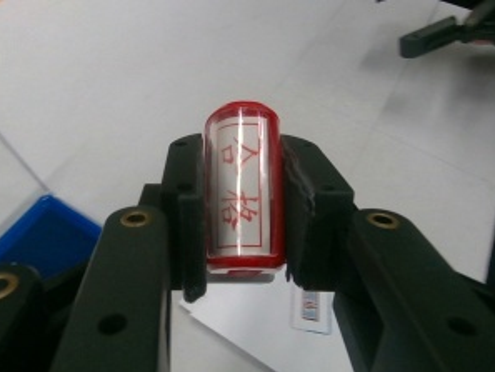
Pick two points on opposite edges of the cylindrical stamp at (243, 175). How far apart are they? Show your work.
Real size ≈ 4.9 cm
Edges: (242, 100), (245, 269)
Size in the image = √((245 − 242)² + (269 − 100)²) = 169 px
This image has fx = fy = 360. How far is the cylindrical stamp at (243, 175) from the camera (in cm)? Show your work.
Depth = focal length × real size ÷ size in the image = 360 × 4.9 ÷ 169 = 10.4 cm
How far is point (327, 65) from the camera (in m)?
0.352
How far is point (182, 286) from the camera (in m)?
0.093
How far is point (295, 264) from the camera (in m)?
0.093
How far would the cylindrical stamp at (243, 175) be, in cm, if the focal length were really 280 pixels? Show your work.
Depth = focal length × real size ÷ size in the image = 280 × 4.9 ÷ 169 = 8.1 cm
